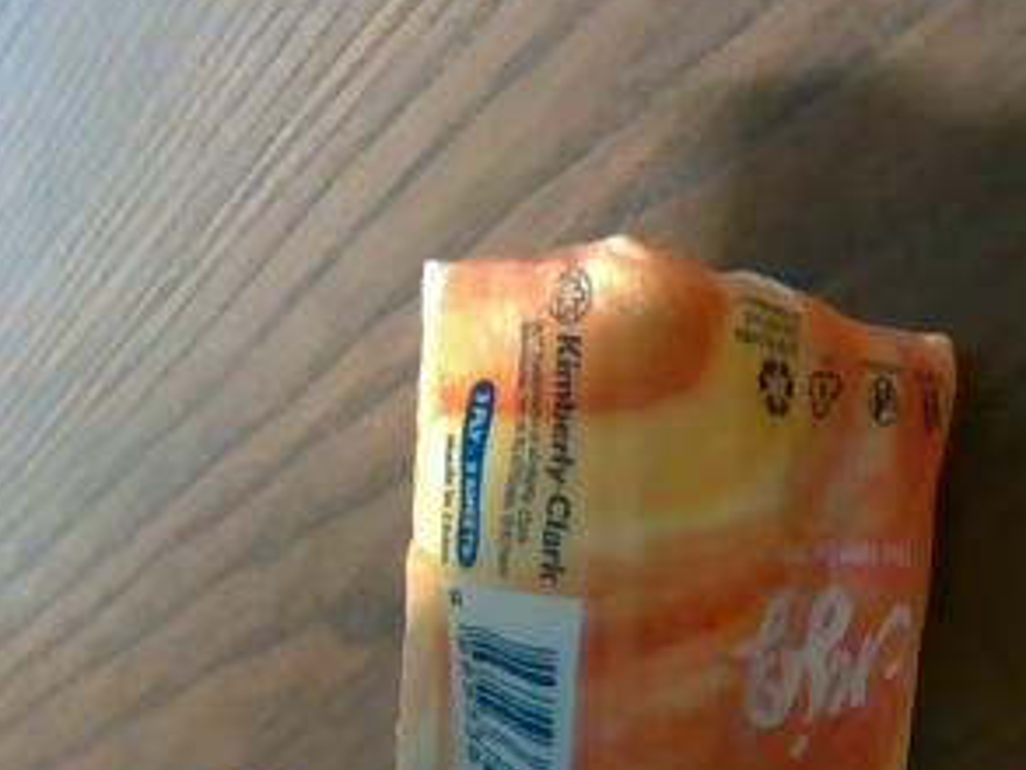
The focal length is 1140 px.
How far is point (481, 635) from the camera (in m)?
0.084
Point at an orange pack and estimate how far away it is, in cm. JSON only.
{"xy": [677, 428], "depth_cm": 8.0}
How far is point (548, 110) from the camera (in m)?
0.161
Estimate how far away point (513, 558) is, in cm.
8.2
